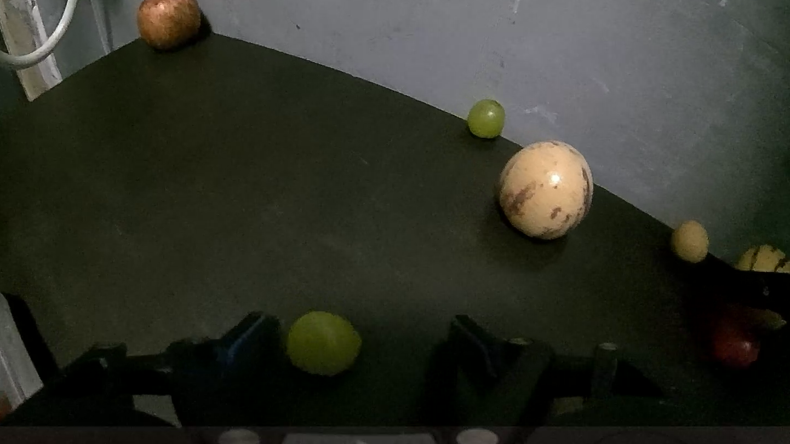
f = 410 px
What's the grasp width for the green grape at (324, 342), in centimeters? 3.0
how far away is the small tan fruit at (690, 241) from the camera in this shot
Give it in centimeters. 18.3
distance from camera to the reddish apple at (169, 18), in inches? 12.0
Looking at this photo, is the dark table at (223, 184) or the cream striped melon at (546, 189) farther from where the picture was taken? dark table
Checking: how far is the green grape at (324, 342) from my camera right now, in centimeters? 14.3
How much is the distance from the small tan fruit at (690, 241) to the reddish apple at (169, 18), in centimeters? 43.6
